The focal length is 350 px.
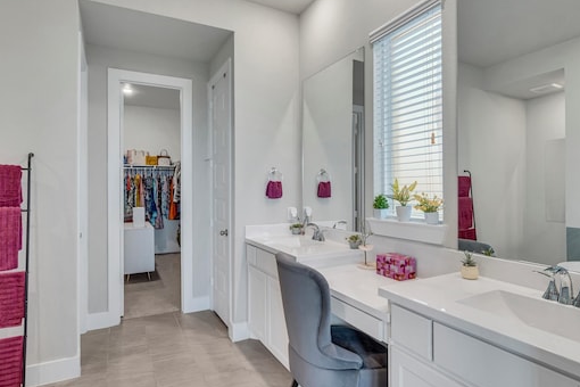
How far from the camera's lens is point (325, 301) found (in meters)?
1.61

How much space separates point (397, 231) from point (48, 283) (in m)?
2.38

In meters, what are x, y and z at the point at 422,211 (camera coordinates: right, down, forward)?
(0.77, 0.10, 2.03)

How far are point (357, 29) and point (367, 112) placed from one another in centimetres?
64

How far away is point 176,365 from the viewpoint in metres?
2.67

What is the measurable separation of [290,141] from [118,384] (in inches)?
91.8

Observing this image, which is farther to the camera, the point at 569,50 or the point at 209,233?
the point at 209,233

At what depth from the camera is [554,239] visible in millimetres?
1453

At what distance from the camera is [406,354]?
139 cm

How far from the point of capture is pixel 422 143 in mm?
2081

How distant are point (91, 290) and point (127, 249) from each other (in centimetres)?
166

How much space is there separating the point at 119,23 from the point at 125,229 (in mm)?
3012

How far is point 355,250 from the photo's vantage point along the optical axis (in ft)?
8.09

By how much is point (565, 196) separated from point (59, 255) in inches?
117

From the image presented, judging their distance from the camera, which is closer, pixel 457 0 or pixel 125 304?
pixel 457 0

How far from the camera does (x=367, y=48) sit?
2489 millimetres

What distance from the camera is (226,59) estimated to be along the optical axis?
330 centimetres

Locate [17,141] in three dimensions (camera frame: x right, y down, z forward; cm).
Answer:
(-180, -34, 240)

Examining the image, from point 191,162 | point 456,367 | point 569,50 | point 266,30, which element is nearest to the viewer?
point 456,367

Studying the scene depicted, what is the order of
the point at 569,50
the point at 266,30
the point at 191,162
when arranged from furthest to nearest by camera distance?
the point at 191,162 > the point at 266,30 > the point at 569,50

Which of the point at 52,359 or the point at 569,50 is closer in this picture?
the point at 569,50

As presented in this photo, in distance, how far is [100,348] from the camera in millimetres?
2988

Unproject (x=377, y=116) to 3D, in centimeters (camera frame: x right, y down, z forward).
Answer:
(61, -53, 243)
